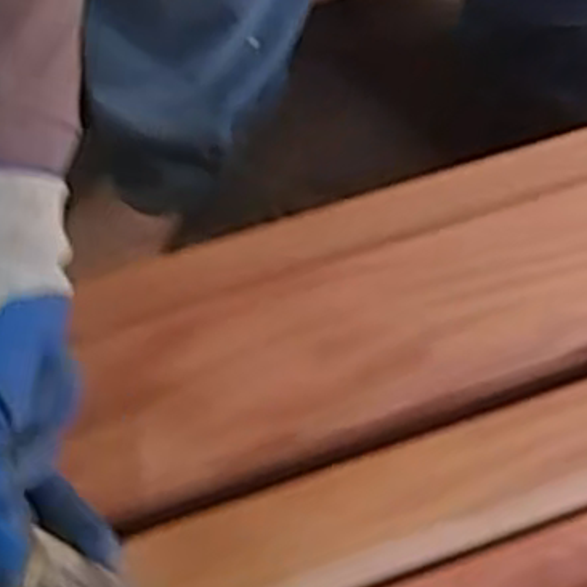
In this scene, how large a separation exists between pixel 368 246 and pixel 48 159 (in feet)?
0.975

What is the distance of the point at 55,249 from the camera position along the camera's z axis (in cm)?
36.1

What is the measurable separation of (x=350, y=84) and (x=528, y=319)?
0.377 meters

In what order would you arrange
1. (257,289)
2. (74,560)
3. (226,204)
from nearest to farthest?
(74,560) < (257,289) < (226,204)

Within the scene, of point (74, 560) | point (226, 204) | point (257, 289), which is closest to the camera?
point (74, 560)

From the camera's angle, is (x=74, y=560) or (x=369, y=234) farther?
(x=369, y=234)

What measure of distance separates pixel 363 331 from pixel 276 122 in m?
0.347

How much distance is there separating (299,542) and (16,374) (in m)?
0.214

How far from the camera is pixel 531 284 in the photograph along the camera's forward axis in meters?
0.620

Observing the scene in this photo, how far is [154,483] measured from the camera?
51.7 cm

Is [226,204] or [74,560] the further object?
[226,204]

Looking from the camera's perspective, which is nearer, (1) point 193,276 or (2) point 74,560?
(2) point 74,560

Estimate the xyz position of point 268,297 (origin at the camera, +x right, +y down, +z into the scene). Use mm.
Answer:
(-15, 2, 593)

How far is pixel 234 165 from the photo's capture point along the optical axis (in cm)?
85.7

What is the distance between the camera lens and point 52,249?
1.179ft

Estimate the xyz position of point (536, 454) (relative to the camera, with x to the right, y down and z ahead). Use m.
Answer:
(0.125, 0.085, 0.560)

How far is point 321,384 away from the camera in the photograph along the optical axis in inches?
22.09

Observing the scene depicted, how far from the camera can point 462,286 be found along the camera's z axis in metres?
0.611

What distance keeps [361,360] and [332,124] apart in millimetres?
375

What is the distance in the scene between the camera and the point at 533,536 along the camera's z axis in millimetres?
608

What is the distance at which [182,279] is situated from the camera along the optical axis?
597 millimetres

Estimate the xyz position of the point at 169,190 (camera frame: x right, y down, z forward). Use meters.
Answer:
(-0.094, -0.077, 0.783)
